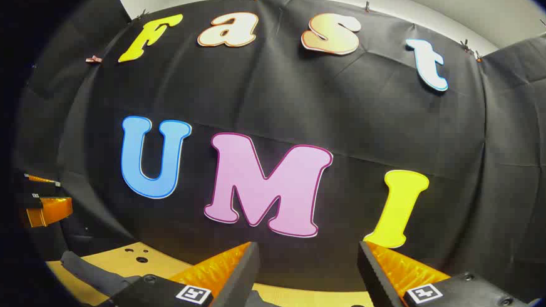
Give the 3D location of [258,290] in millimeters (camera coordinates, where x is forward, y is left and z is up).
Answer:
(577, 78, -564)

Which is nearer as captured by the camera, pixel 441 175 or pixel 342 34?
pixel 441 175

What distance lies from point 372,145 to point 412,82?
1.050 feet

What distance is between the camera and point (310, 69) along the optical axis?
0.581 meters

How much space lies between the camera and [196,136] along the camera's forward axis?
0.590 m

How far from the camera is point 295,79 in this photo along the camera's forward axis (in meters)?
0.582

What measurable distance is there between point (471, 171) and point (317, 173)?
1.978 ft

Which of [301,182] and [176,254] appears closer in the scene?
[301,182]

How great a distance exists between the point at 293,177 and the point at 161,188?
44.6 centimetres

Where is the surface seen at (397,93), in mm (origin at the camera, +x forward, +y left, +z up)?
(533, -393, 227)

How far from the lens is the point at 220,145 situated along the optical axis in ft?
1.890

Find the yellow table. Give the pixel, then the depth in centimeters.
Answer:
(304,301), 51.9 centimeters

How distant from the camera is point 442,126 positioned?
500 mm

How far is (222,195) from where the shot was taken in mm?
576

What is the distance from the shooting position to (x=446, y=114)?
1.641ft

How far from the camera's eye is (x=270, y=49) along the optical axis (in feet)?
1.982

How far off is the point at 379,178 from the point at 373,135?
0.480 ft
